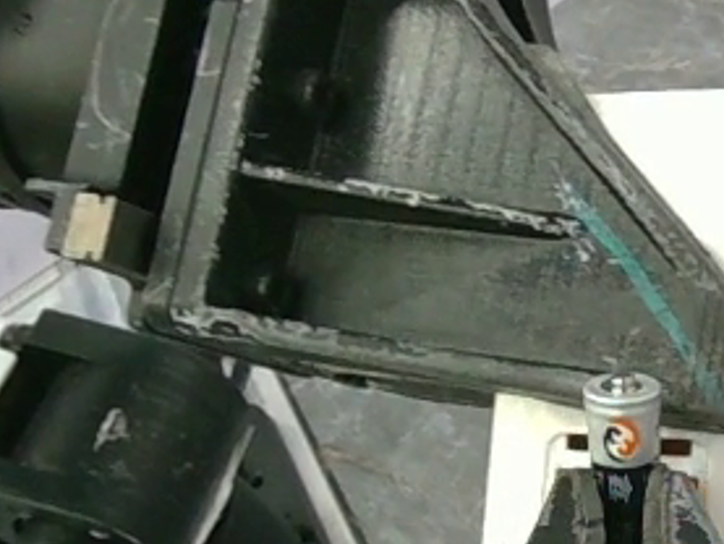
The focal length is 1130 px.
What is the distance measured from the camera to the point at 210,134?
17.0cm

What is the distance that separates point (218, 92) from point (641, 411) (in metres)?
0.08

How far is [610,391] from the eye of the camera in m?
0.14

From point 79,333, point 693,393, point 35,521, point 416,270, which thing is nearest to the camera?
point 693,393

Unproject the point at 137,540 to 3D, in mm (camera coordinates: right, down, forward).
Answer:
(-67, 83, 370)

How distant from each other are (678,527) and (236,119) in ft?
0.29

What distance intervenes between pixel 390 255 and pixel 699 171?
47mm

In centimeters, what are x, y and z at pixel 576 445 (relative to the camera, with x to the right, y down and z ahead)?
(3.1, 2.5, 16.0)

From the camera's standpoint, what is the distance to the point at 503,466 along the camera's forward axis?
16.9cm

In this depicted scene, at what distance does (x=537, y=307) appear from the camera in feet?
0.52

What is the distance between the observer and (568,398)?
15.3cm

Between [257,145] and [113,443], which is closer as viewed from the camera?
[257,145]

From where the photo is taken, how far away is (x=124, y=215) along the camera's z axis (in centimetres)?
16.7

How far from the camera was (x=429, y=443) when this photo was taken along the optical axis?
0.50 metres

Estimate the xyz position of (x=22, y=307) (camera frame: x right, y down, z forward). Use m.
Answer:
(-0.187, 0.022, 0.711)

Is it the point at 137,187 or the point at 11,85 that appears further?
the point at 11,85

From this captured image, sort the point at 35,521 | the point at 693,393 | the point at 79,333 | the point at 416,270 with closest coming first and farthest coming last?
the point at 693,393 → the point at 416,270 → the point at 35,521 → the point at 79,333

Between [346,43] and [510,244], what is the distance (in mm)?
43

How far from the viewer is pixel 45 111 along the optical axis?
20.4cm

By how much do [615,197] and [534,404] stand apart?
0.109 ft

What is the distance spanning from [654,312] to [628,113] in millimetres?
36

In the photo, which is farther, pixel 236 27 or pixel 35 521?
pixel 35 521

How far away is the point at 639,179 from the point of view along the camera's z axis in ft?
0.51
